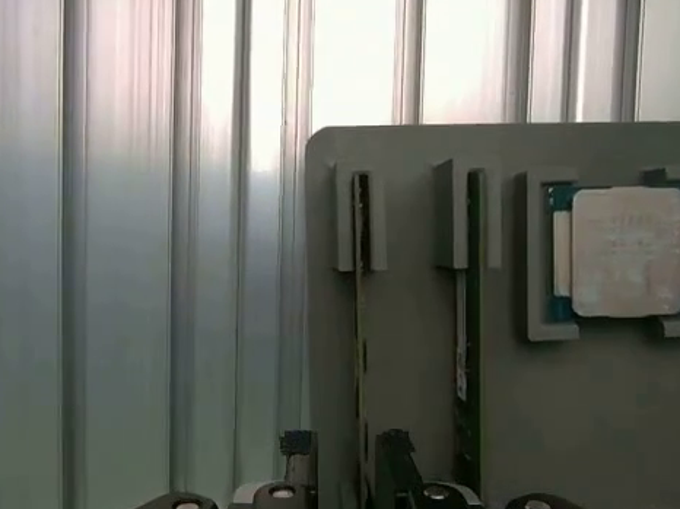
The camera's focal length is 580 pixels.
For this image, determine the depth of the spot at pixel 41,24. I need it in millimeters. 198
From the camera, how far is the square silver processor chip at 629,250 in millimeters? 193
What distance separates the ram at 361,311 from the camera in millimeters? 189
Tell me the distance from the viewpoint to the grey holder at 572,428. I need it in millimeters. 206
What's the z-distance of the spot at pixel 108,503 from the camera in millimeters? 201
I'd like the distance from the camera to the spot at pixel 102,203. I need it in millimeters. 200
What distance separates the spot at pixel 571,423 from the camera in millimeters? 206
